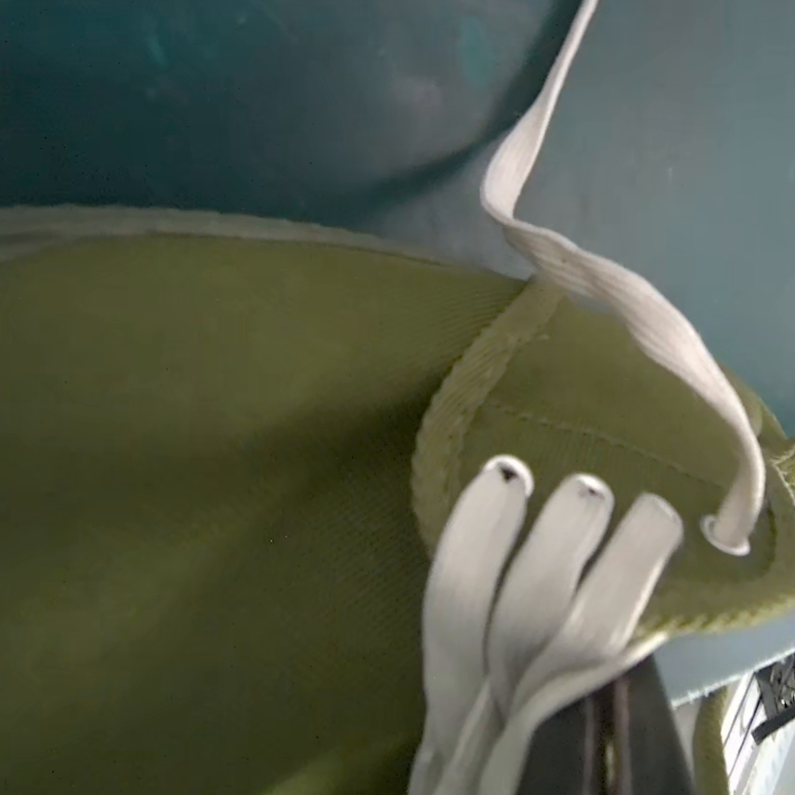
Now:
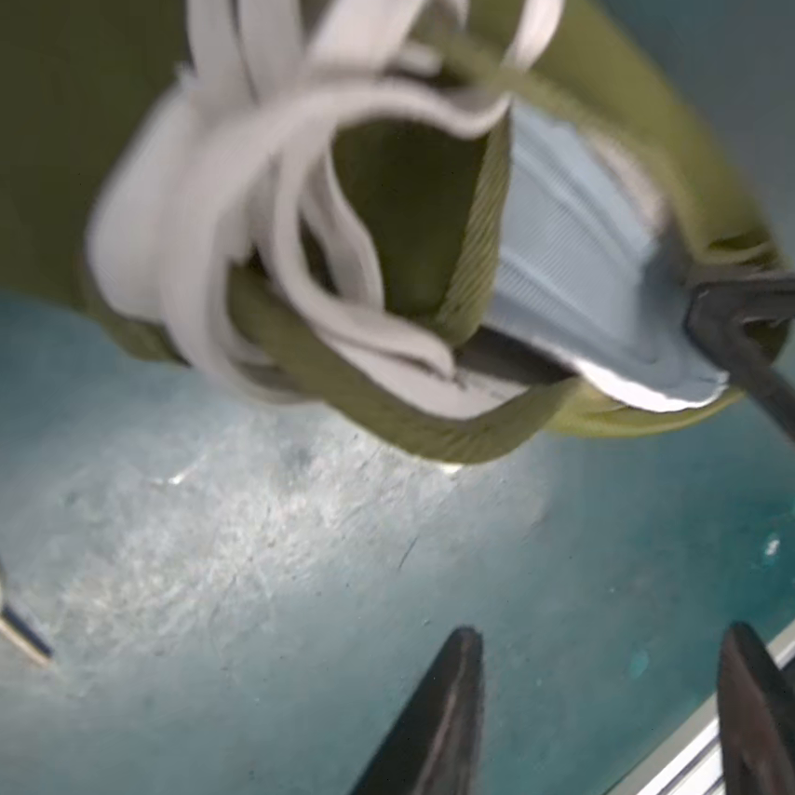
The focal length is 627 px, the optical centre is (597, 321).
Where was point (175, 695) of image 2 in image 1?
out of view
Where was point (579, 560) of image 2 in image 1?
hidden
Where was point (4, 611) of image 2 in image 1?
out of view
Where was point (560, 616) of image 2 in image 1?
hidden
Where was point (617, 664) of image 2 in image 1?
hidden
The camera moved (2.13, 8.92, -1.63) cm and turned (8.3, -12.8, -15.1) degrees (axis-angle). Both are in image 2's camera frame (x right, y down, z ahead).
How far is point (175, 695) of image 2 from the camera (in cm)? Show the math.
Same point in image 1: out of view, so can't triangulate
Estimated depth ≈ 15.9 cm
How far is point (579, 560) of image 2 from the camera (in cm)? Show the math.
Same point in image 1: hidden, so can't triangulate
Estimated depth ≈ 23.2 cm
